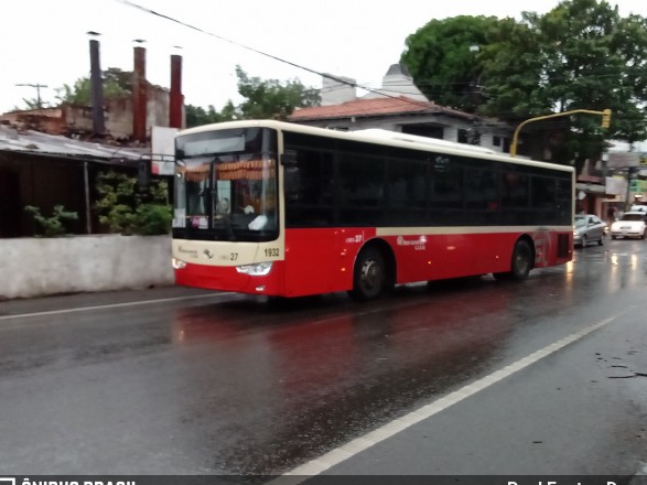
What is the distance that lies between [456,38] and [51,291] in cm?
3757

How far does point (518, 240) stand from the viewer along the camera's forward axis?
15363 mm

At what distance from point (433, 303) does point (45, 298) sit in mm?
7410

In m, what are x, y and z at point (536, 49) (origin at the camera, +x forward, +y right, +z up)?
(34.32, 11.87, 10.79)

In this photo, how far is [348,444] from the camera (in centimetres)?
447

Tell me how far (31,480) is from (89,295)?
8916 mm

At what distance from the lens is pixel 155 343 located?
25.2 ft

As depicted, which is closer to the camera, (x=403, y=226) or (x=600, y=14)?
(x=403, y=226)

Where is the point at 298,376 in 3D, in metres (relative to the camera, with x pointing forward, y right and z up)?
(6.25, -0.26, -1.36)

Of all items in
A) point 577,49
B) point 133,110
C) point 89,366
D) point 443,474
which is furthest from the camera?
point 577,49

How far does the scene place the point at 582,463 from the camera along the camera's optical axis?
14.0ft

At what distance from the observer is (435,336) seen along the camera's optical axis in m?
8.34

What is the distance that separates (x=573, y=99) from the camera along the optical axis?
32.8 metres

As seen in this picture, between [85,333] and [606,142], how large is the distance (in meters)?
33.1

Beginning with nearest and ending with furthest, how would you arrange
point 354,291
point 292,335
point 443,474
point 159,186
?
point 443,474
point 292,335
point 354,291
point 159,186

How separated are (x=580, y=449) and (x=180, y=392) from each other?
3383mm

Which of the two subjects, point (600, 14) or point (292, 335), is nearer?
point (292, 335)

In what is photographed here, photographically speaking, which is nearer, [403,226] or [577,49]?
[403,226]

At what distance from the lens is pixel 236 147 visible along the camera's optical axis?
968 centimetres

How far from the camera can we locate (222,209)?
988 centimetres

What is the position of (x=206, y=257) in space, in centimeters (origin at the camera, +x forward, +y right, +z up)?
(1004, -191, -24)

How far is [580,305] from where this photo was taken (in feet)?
36.7

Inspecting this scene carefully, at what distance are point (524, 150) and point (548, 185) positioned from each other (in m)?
26.1
